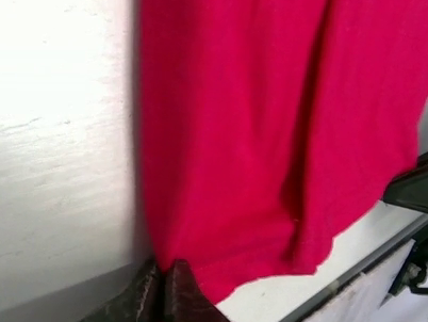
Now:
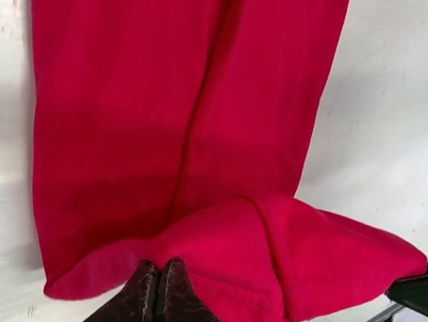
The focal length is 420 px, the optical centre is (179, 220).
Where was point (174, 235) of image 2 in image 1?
moved
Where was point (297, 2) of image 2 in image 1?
out of view
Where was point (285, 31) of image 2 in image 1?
out of view
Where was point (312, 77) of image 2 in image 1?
out of view
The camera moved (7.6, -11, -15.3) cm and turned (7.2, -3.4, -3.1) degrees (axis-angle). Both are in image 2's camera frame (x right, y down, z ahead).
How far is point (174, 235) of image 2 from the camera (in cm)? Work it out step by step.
In image 1: it moved, so can't triangulate
Depth ≈ 16.2 cm
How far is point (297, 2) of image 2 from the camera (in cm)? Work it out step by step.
In image 1: out of view, so can't triangulate
Depth ≈ 25.9 cm
